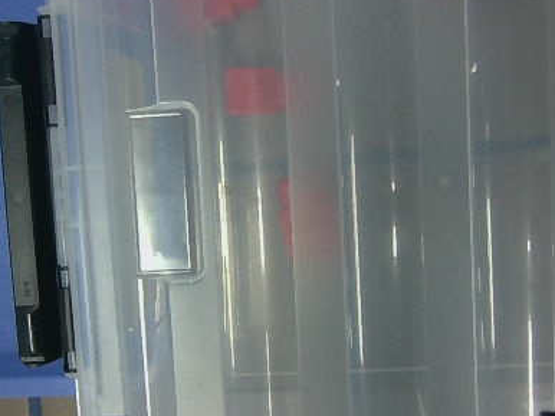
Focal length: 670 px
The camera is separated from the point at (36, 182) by 334 mm.
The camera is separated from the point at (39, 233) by 336 mm.
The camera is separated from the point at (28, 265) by 337 mm.
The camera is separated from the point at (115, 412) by 325 mm.
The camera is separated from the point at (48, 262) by 337 mm.
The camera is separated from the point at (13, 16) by 470 mm.
